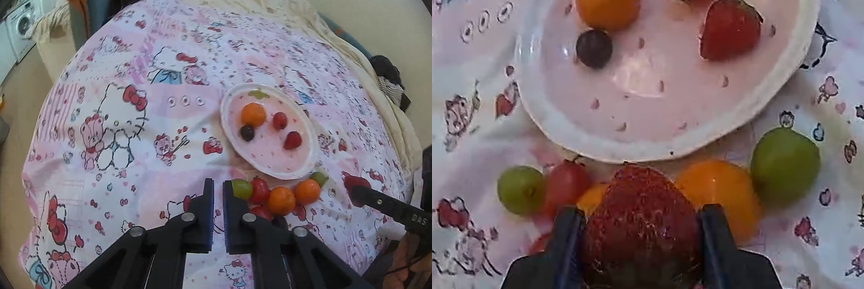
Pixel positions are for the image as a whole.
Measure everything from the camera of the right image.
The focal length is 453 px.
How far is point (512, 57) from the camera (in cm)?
32.2
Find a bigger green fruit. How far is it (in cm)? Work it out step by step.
Location: (786, 165)
Opposite edges: (765, 206), (799, 133)
Span in the image = sqrt((799 - 765)^2 + (206 - 133)^2) = 81 px
True span: about 3.5 cm
Depth = focal length * true span / span in the image = 453 * 3.5 / 81 = 19.6 cm
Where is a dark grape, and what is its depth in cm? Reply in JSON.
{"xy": [595, 47], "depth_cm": 28.7}
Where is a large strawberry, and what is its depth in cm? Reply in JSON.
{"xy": [641, 241], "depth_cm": 10.1}
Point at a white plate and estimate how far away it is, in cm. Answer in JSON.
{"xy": [652, 97], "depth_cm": 26.7}
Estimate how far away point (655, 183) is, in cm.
11.5
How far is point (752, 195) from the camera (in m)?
0.188
